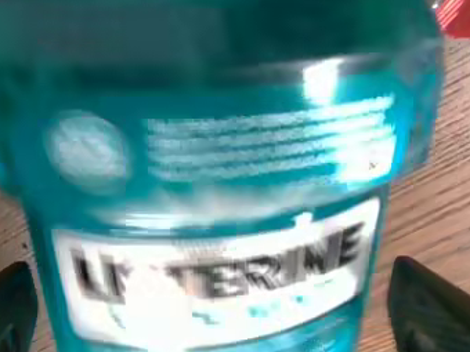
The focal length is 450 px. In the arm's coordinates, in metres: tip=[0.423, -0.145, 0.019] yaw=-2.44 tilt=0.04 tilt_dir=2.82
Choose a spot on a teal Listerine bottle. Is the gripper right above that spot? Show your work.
Teal Listerine bottle: at (201, 69)
Where the gripper would land: (210, 283)
Offset right in the image ≈ -0.002 m
Offset up in the image ≈ 0.053 m
Image right, in the arm's axes = (cos(yaw), sin(yaw)) = (cos(-2.44), sin(-2.44)) = (-0.764, -0.645)
Image up, in the arm's axes = (-sin(yaw), cos(yaw)) = (0.645, -0.764)
Move = offset right · image right + offset up · image up = -0.002 · (-0.764, -0.645) + 0.053 · (0.645, -0.764) = (0.036, -0.039) m
Goal = tip + move = (0.423, -0.145) + (0.036, -0.039) = (0.459, -0.184) m
Distance to move = √(0.036² + (-0.039)²) = 0.053 m
Lined up (within 0.02 m)? 0.053 ≥ 0.02, so no
